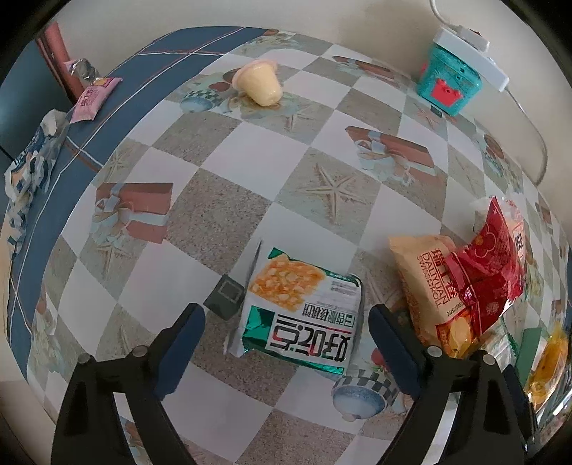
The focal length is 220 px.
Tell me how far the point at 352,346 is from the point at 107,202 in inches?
8.60

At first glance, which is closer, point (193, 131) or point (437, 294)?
point (437, 294)

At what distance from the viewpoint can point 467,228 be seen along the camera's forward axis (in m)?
0.157

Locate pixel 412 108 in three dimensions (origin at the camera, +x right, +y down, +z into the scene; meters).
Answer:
(0.160, -0.172, 0.201)

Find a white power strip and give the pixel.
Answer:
[468,48]

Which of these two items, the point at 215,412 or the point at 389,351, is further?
the point at 215,412

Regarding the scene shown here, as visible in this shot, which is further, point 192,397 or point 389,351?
point 192,397

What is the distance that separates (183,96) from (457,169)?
0.316 metres

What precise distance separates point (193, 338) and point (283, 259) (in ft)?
0.200

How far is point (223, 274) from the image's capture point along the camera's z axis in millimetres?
135

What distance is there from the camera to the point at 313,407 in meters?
0.114

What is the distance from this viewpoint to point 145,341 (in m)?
0.118

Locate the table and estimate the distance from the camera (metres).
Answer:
[228,150], 0.162 metres

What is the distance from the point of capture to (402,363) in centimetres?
7.0

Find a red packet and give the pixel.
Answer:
[490,260]

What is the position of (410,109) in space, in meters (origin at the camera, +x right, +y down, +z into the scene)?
(0.155, -0.169, 0.200)

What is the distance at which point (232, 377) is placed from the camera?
117mm

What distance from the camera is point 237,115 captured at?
175 mm

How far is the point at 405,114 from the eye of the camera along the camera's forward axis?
19.4 cm

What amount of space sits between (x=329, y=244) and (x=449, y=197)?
13.8 centimetres
